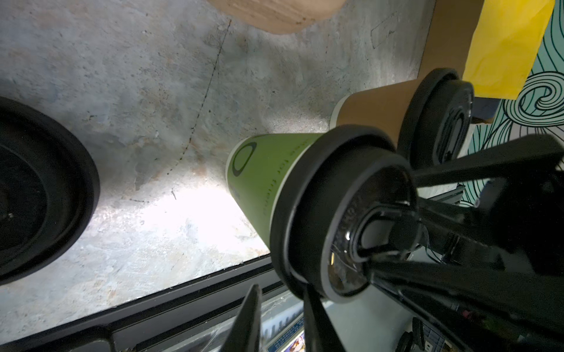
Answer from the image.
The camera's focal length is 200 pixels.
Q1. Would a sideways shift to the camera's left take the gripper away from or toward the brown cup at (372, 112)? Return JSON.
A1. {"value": "away from"}

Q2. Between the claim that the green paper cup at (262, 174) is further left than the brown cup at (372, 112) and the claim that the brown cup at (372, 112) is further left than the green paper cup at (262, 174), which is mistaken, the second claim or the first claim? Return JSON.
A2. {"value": "the second claim"}

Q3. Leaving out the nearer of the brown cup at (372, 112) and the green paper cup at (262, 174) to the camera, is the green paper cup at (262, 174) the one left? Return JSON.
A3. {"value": "no"}

